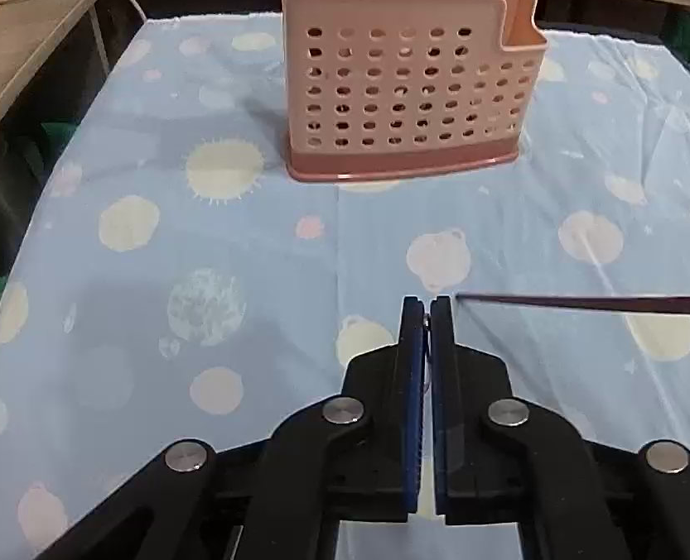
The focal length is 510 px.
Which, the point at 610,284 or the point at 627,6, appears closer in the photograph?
the point at 610,284

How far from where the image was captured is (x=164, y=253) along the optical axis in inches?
12.92

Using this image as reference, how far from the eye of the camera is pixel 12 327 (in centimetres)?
29.4

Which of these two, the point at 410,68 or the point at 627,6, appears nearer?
the point at 410,68

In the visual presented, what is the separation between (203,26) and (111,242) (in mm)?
311

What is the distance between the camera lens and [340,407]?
3.35 inches

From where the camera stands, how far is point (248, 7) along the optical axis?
0.642m

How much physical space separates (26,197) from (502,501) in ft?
2.368

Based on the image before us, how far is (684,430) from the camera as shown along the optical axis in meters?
0.247

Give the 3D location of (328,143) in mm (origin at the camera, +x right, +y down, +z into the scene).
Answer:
(-13, -94, 346)

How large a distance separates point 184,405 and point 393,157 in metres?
0.222

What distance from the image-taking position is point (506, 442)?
76 mm

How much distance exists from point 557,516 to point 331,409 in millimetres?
40

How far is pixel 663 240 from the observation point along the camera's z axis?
32.6 cm

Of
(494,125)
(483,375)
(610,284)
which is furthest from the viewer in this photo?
(494,125)

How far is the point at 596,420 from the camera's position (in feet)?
0.849

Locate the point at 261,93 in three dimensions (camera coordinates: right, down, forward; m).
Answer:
(-0.078, -0.163, 0.428)

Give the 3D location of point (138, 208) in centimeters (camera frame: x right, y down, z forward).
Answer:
(-15.2, -4.5, 34.9)

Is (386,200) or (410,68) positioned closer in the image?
(410,68)

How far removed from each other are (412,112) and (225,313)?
181 millimetres

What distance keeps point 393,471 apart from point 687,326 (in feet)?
0.995

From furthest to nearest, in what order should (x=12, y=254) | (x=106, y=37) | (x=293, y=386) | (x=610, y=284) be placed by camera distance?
(x=106, y=37), (x=12, y=254), (x=610, y=284), (x=293, y=386)

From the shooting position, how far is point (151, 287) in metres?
0.315
